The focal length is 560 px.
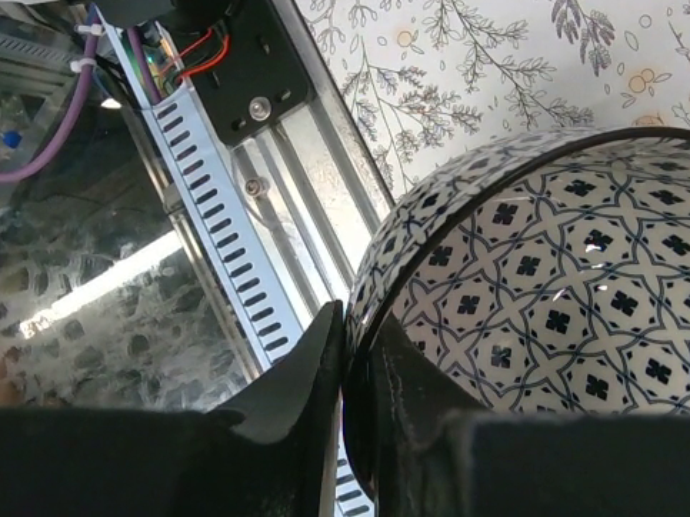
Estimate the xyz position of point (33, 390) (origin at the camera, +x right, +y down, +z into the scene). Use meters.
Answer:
(-0.246, 0.104, 0.447)

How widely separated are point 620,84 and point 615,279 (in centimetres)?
16.3

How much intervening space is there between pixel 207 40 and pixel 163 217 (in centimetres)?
12.3

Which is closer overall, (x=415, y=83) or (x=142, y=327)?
(x=415, y=83)

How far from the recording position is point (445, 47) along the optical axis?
1.038 feet

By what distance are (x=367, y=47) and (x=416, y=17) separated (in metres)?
0.033

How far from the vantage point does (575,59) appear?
0.295m

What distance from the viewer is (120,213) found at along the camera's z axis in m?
0.403

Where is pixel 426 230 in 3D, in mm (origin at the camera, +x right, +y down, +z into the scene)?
(16, -5, 109)

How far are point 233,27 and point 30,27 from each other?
67.2cm

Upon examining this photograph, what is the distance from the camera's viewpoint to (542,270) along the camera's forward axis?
0.181 m

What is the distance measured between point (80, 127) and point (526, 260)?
35.2 cm

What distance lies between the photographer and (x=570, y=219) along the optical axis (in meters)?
0.169

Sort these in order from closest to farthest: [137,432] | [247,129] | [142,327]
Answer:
[137,432] < [247,129] < [142,327]

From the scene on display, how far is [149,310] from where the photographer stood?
1.326 feet

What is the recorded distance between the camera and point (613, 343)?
0.175m

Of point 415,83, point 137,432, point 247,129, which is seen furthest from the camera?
point 247,129

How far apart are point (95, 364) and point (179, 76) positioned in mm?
223

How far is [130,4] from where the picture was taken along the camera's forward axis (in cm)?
27.4

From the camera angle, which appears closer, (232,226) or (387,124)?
(387,124)

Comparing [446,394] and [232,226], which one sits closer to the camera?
[446,394]

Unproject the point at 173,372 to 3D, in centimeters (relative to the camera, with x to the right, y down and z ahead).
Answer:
(-12.2, 8.1, 40.3)

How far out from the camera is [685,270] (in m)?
0.160
